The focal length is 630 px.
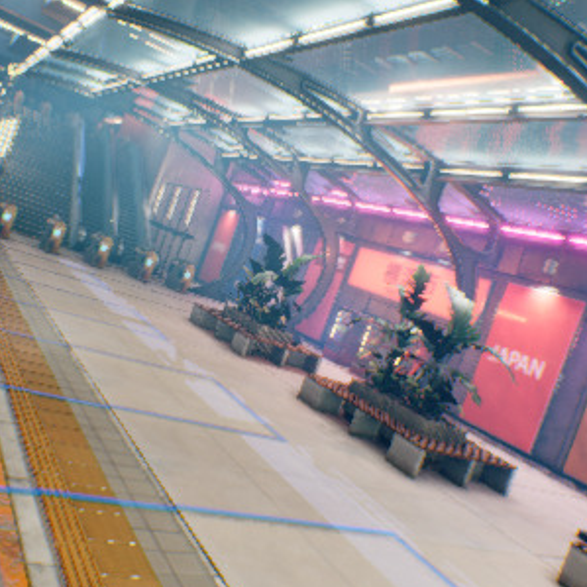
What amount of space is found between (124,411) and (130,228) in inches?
1052

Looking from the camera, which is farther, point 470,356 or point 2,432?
point 470,356

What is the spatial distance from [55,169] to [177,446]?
2857 cm

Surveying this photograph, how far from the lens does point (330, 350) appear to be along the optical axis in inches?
939

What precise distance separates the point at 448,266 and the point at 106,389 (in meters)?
14.7

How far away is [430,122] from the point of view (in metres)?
13.8

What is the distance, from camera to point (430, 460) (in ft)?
42.0

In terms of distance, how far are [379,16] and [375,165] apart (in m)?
9.51

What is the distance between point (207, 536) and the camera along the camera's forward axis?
6265 mm

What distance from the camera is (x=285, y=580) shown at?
6050 millimetres

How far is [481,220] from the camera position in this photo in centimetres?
1977

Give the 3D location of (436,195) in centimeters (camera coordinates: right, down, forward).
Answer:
(389, -276, 1762)

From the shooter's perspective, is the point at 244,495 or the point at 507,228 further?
the point at 507,228

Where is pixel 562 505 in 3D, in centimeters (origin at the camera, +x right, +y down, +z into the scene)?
(561, 444, 1399)

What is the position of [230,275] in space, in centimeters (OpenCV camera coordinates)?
(-321, -93, 3085)

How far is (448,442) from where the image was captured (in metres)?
12.6

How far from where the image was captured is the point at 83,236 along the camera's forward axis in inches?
1141

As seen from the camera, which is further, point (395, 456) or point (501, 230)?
point (501, 230)

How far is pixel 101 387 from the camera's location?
969 cm

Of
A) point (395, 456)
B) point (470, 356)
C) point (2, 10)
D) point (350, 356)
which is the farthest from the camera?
point (2, 10)

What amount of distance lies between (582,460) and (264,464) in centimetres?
1053

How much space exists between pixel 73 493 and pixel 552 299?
15313 mm

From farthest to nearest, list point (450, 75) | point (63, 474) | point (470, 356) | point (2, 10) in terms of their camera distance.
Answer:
point (2, 10) > point (450, 75) > point (470, 356) > point (63, 474)
